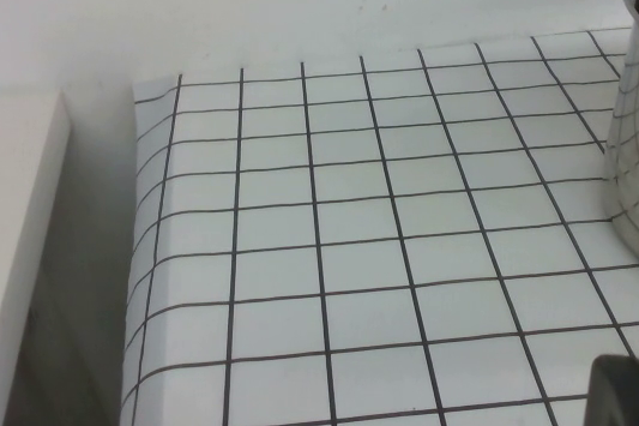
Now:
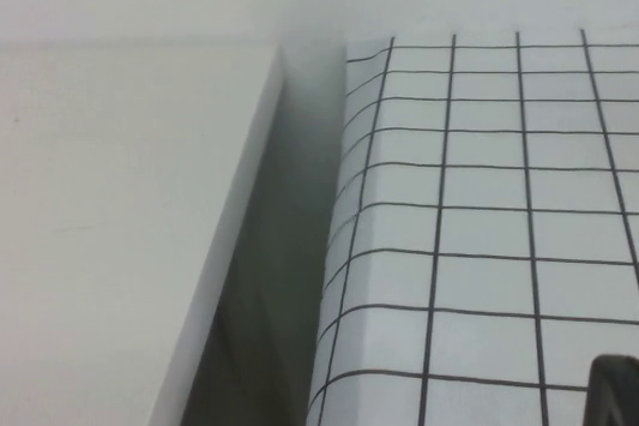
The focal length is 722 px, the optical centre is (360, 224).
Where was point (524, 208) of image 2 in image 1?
[313, 243]
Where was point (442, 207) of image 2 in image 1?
[237, 252]
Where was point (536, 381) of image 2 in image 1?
[328, 417]
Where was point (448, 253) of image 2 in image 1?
[244, 300]
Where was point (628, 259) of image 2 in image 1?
[406, 283]
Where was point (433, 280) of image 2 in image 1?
[229, 329]
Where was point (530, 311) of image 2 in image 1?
[321, 348]
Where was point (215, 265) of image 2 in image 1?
[4, 345]
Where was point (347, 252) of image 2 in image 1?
[143, 312]
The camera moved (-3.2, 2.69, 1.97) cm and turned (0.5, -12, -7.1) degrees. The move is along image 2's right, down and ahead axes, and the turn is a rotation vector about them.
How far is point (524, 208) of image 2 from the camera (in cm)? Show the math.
Same point in image 1: (313, 243)
Lens distortion: small
With the camera's turn undone = (313, 243) rotated by (-0.5, 12, 7.1) degrees = (462, 253)
Parallax in x = 462 − 524 = -62 px
Pixels from centre = 462 − 360 = 102 px
Depth = (focal length × move right − pixels from centre × move ahead) / parallax = (722 × (-3.2) − 102 × 1.97) / (-62) = (-2310.4 − 200.94) / (-62) = -2511.34 / (-62) = 40.5 cm
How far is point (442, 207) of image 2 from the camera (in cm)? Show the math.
Same point in image 1: (237, 252)
Lens distortion: small
With the camera's turn undone = (237, 252) rotated by (-0.5, 12, 7.1) degrees = (386, 252)
Parallax in x = 386 − 442 = -56 px
Pixels from centre = 386 − 360 = 26 px
Depth = (focal length × move right − pixels from centre × move ahead) / parallax = (722 × (-3.2) − 26 × 1.97) / (-56) = (-2310.4 − 51.22) / (-56) = -2361.62 / (-56) = 42.2 cm
